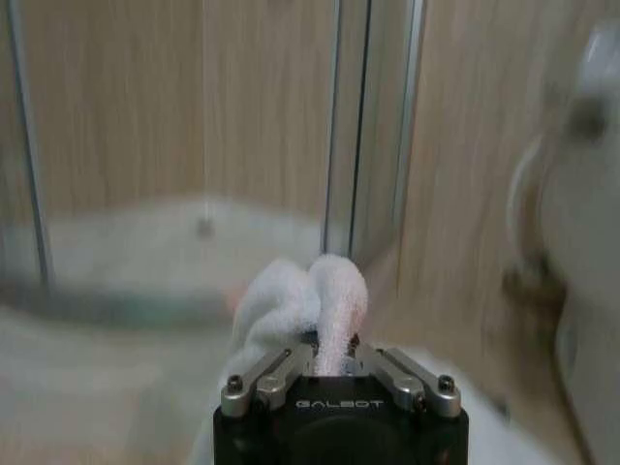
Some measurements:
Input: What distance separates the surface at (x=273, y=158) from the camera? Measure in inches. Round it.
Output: I'd say 38 inches.
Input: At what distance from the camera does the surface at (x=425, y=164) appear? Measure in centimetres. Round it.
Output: It's roughly 78 centimetres from the lens.
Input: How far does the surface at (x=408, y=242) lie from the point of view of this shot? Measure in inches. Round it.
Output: Depth: 32 inches.
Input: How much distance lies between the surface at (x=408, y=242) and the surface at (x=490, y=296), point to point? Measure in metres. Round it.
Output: Somewhere around 0.21 metres.
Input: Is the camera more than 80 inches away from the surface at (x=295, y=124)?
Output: no
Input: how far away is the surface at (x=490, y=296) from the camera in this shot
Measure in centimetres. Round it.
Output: Close to 75 centimetres.
